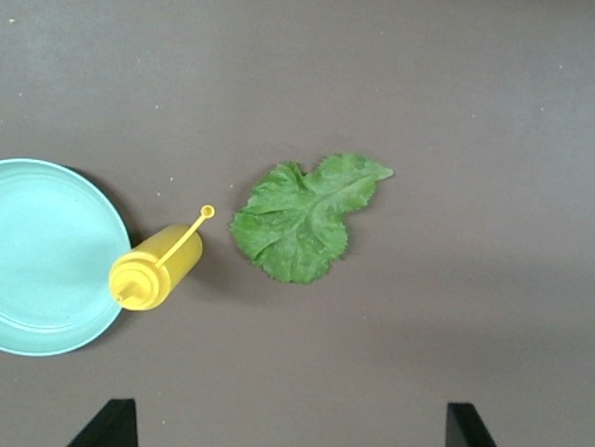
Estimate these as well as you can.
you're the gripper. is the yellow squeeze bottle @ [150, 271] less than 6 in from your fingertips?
No
